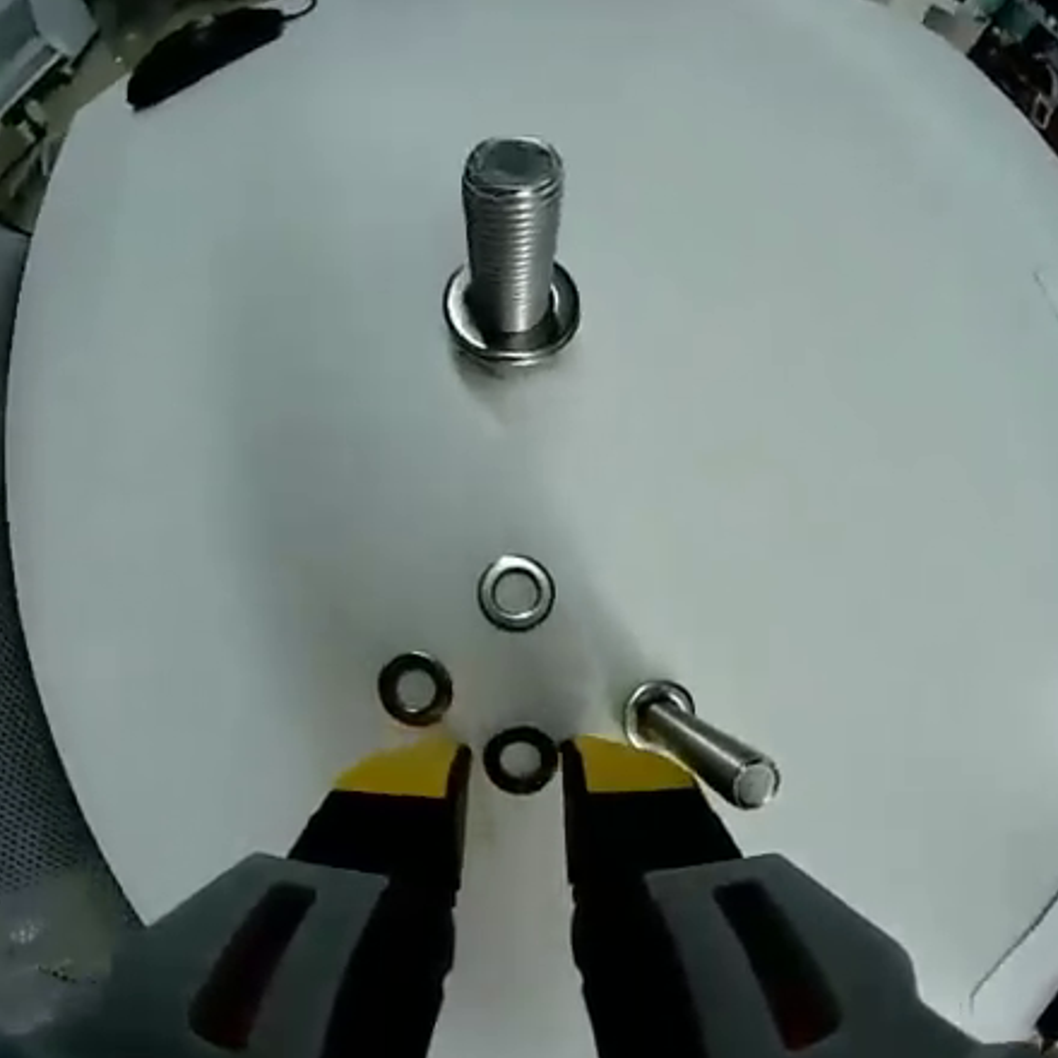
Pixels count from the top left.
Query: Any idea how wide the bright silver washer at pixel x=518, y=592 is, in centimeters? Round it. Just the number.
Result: 2
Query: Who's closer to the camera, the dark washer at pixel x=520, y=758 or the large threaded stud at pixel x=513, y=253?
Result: large threaded stud
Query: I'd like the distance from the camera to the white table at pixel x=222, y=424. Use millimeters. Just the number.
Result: 140
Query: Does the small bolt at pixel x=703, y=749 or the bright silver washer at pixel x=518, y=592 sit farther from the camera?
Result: bright silver washer
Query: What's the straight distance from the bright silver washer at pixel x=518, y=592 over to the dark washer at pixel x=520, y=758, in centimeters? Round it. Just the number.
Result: 4
